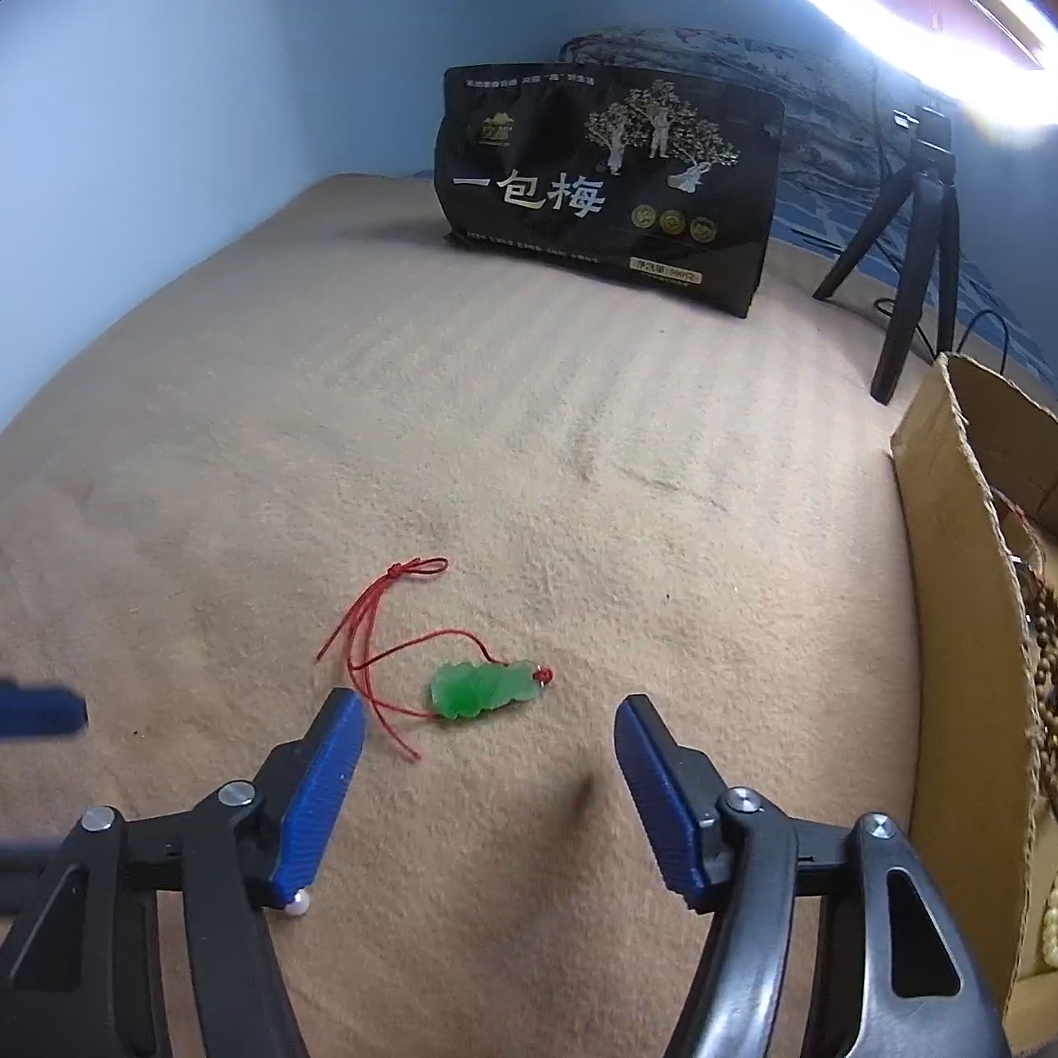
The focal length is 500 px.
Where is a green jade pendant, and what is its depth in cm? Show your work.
Position in the image: (463, 688)
Edges: (431, 693), (544, 683)
Size in pixels = sqrt((544 - 431)^2 + (693 - 683)^2) = 113 px
Real size ≈ 3.3 cm
Distance from the camera = focal length * real size / size in pixels = 500 * 3.3 / 113 = 14.6 cm
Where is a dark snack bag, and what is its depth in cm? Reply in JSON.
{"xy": [622, 170], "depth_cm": 23.5}
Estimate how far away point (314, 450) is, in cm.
20.8
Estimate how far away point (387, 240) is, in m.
0.351
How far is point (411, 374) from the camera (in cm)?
23.3
